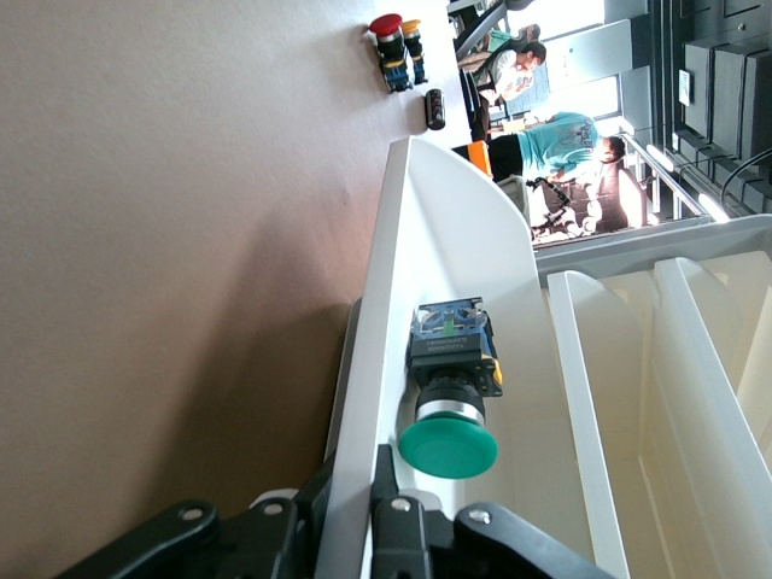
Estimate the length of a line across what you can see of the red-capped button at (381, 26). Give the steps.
True span ≈ 3.6 cm
Edges: (371, 30), (402, 20)
Apparent span = sqrt((402 - 371)^2 + (30 - 20)^2) = 33 px
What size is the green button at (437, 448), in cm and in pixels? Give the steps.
True span ≈ 3.9 cm
Edges: (399, 448), (497, 448)
Apparent span = 497 - 399 = 98 px
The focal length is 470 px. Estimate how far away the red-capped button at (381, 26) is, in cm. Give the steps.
Depth = focal length * true span / apparent span = 470 * 3.6 / 33 = 51.3 cm
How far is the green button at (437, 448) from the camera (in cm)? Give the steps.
Depth = focal length * true span / apparent span = 470 * 3.9 / 98 = 18.7 cm
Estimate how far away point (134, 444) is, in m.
0.164
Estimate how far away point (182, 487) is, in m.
0.181
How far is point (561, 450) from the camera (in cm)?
28.0
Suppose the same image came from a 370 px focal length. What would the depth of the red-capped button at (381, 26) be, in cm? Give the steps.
Depth = focal length * true span / apparent span = 370 * 3.6 / 33 = 40.4 cm
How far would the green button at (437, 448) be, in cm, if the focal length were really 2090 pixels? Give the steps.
Depth = focal length * true span / apparent span = 2090 * 3.9 / 98 = 83.2 cm
